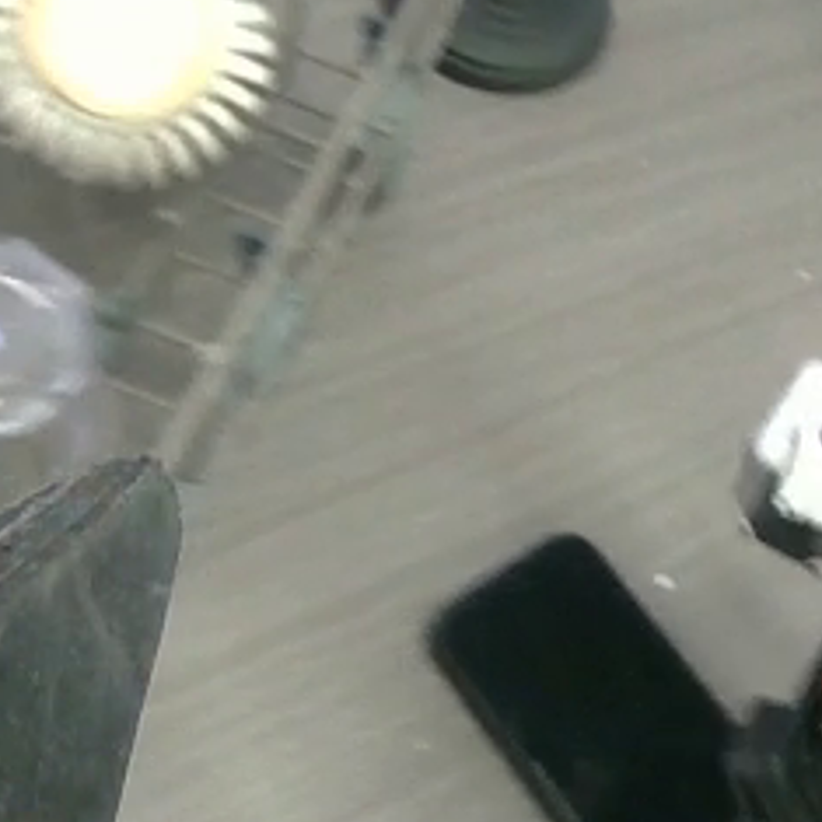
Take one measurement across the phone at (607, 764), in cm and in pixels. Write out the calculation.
Physical size ≈ 7.3 cm
Opposite edges: (545, 810), (707, 694)
Size in the image = √((707 − 545)² + (810 − 694)²) = 199 px
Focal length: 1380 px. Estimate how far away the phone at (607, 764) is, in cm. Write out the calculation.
Distance from the camera = focal length × physical size ÷ size in the image = 1380 × 7.3 ÷ 199 = 50.6 cm
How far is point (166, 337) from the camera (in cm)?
47.5
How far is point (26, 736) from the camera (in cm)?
10.9
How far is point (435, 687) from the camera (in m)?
0.48
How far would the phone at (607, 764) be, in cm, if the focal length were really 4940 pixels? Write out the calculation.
Distance from the camera = focal length × physical size ÷ size in the image = 4940 × 7.3 ÷ 199 = 181.2 cm
